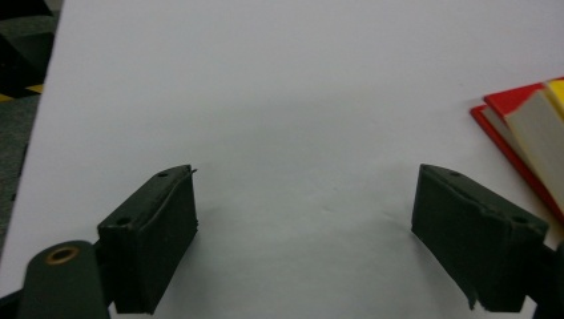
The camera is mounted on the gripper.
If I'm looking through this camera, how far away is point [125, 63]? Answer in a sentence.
The z-distance from the camera to point [125, 63] is 14.9cm.
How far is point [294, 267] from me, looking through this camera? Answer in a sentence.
Relative to the camera, point [294, 267] sits at a depth of 9.8cm.
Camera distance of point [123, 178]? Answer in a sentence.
The distance from the camera to point [123, 178] is 11.5cm.
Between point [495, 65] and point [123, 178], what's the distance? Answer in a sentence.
The distance of point [495, 65] from point [123, 178] is about 18.7cm.
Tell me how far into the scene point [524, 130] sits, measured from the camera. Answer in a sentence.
From where the picture was taken, point [524, 130] is about 10.8cm away.
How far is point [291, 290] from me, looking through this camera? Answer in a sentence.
The z-distance from the camera to point [291, 290] is 9.5cm.
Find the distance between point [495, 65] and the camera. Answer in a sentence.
The distance between the lens and point [495, 65] is 15.0cm.
